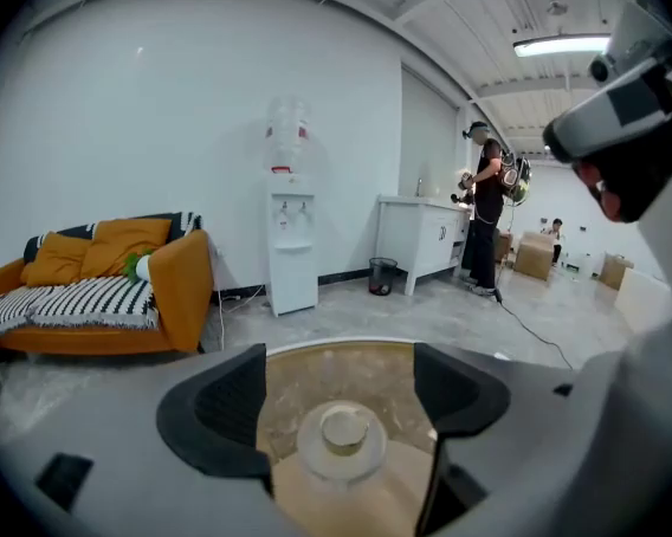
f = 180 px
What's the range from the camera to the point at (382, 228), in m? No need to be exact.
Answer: 1.6 meters
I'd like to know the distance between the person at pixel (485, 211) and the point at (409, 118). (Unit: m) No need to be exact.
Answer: 1.4 meters
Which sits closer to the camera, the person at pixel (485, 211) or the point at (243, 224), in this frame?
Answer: the point at (243, 224)
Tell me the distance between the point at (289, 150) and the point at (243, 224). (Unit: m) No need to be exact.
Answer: 0.6 meters
